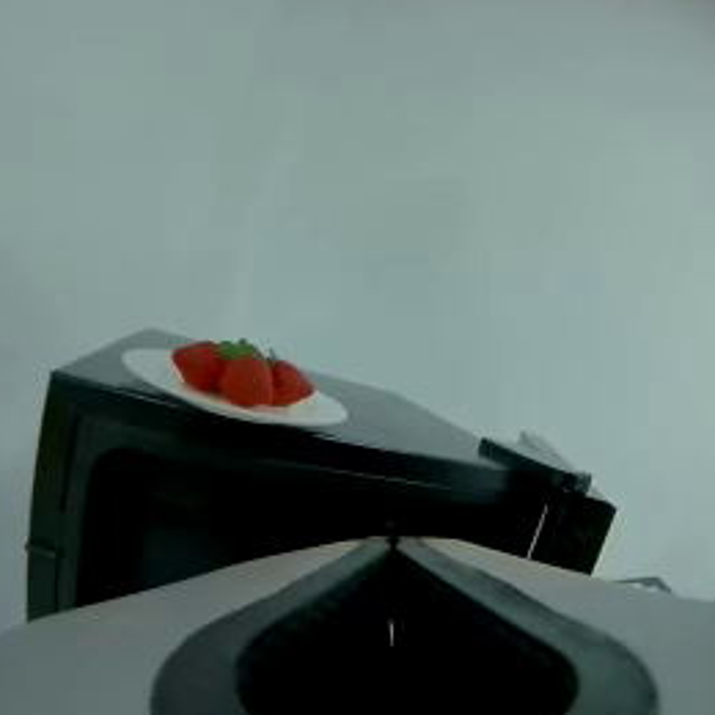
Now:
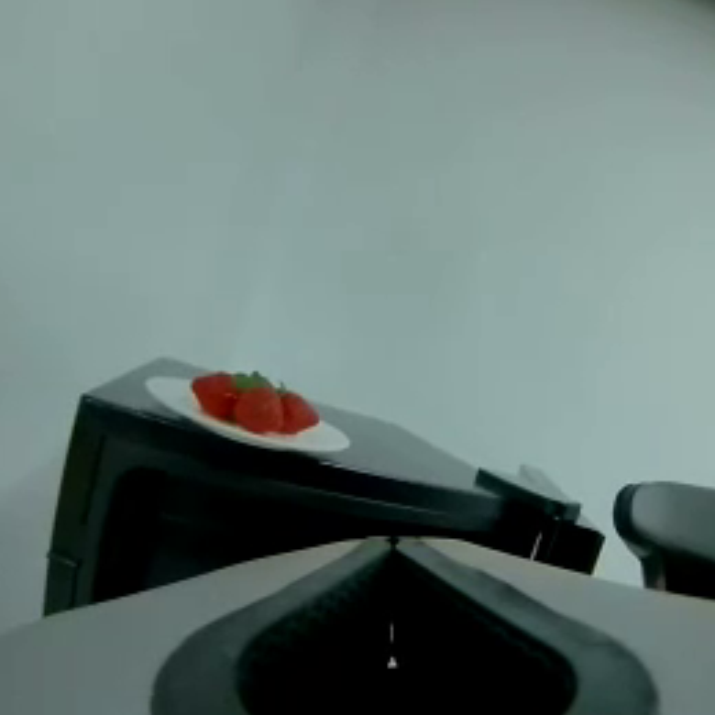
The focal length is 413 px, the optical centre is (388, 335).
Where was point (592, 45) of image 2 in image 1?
[589, 7]
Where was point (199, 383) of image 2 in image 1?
[181, 354]
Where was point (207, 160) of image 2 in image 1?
[190, 126]
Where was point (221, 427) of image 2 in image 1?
[206, 402]
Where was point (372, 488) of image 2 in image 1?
[370, 462]
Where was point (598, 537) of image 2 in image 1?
[608, 509]
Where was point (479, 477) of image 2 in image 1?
[483, 447]
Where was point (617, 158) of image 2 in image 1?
[614, 122]
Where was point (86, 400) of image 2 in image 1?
[57, 376]
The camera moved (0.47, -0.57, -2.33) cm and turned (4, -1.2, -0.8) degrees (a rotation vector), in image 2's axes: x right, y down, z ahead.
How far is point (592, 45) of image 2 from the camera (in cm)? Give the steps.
Match in image 1: (589, 7)
Lens distortion: too large to triangulate
Depth ≈ 105.0 cm
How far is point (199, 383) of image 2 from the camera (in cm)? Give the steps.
Match in image 1: (181, 354)
Lens distortion: too large to triangulate
Depth ≈ 26.8 cm
